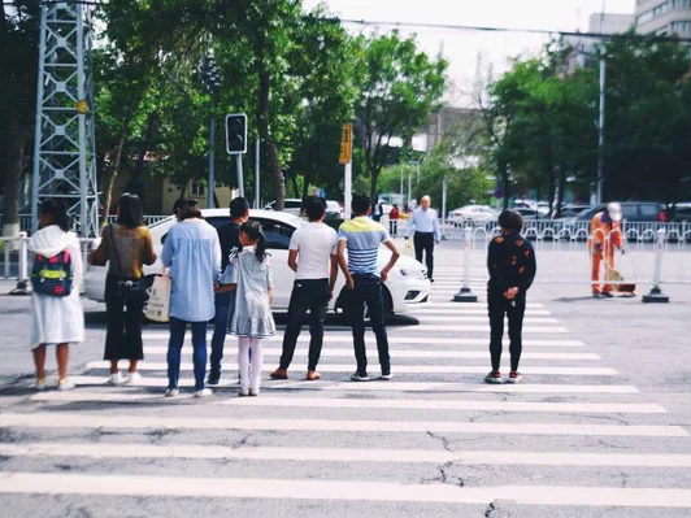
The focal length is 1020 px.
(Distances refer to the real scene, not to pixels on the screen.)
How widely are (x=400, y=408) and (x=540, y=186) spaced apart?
5749cm

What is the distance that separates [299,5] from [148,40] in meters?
3.71

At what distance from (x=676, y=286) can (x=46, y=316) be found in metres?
15.1

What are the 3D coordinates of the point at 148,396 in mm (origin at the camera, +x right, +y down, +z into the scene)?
(-1737, 1215, 9000)

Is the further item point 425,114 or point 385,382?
point 425,114

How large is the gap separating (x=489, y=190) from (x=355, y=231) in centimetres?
6943

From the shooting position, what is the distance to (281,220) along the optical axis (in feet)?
44.5

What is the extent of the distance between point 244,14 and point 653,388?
15404 millimetres

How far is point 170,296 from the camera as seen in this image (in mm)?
8930

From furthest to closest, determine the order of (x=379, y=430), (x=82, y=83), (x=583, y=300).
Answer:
1. (x=82, y=83)
2. (x=583, y=300)
3. (x=379, y=430)

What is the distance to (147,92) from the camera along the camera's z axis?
28938 mm

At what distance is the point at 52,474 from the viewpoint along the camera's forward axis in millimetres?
6418

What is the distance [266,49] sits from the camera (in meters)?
23.0

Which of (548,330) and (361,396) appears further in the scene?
(548,330)

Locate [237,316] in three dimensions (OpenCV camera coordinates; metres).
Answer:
(-0.94, 0.50, 8.87)

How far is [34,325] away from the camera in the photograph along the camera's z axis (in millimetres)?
9016

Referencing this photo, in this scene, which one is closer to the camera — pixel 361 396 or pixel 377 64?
pixel 361 396

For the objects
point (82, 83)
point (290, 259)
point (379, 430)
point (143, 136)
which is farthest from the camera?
point (143, 136)

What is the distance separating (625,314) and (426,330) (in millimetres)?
3889

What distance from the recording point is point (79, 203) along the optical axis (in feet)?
74.8

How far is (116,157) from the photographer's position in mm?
30391

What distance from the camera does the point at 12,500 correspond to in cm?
587

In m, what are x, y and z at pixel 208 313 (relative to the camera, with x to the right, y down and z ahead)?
(-1.19, 0.47, 8.86)
